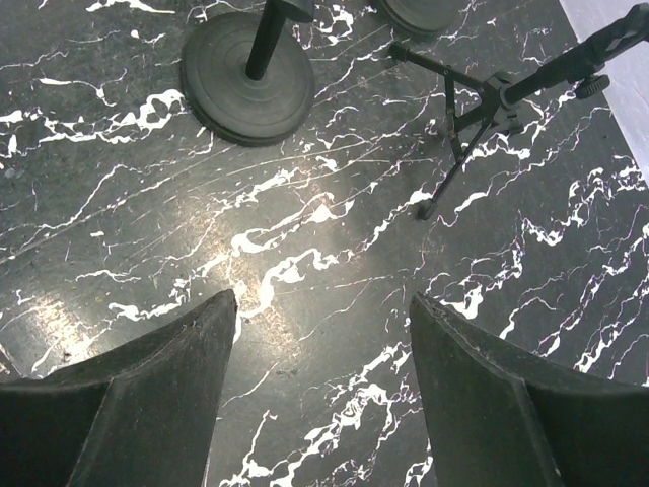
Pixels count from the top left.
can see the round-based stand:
True
